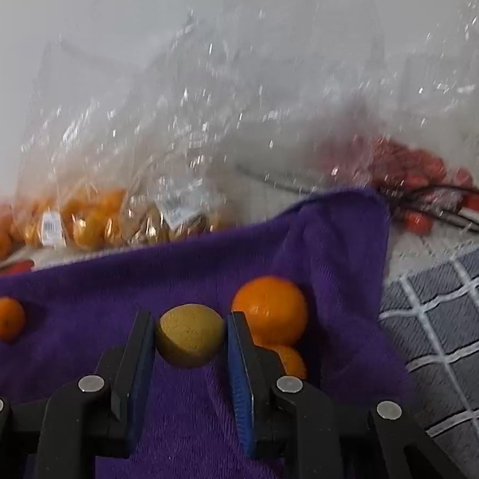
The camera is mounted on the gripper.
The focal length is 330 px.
If this photo were printed on thin paper and held up to a light, would the speckled yellow-green fruit near [191, 333] look to the left or right of the large orange near [272, 304] when seen from the front?
=> left
In a pixel editor, which arrow, left or right, would you hold to drag a marker placed on the large orange near [272, 304] over to the speckled yellow-green fruit near [191, 333]?
=> left
Would the lens need a shorter focus distance for the large orange near [272, 304] than for the speckled yellow-green fruit near [191, 333]?
=> no
If a fog effect that thickens with distance were added to this image, which of the speckled yellow-green fruit near [191, 333] or the large orange near [272, 304] would look more washed out?
=> the large orange
